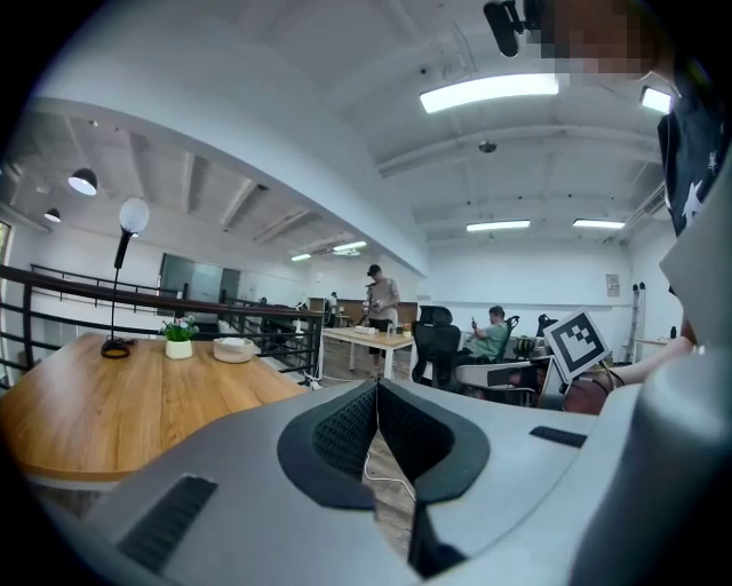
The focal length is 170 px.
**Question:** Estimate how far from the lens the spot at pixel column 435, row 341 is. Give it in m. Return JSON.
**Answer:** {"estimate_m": 1.516}

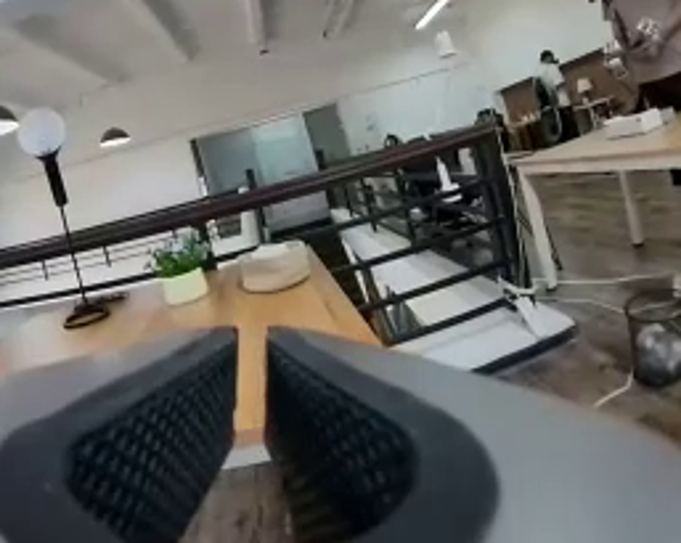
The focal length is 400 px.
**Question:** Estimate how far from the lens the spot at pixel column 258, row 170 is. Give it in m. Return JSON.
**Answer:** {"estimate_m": 6.719}

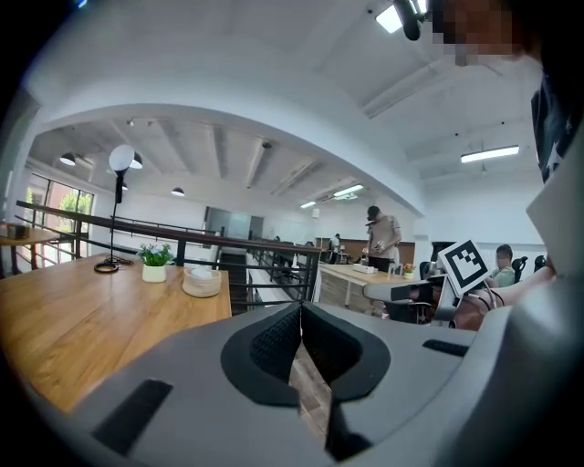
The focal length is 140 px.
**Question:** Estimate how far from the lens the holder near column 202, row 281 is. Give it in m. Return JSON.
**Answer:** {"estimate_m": 0.498}

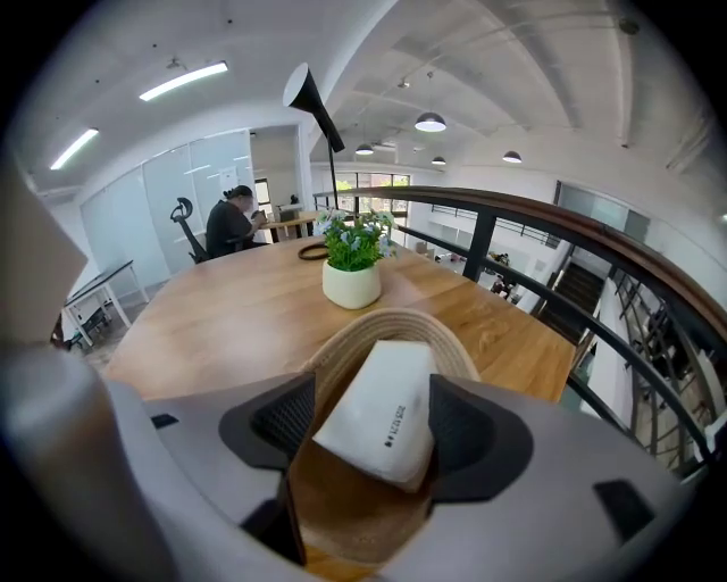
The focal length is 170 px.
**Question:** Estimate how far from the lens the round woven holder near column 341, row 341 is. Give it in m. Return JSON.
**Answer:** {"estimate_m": 0.172}

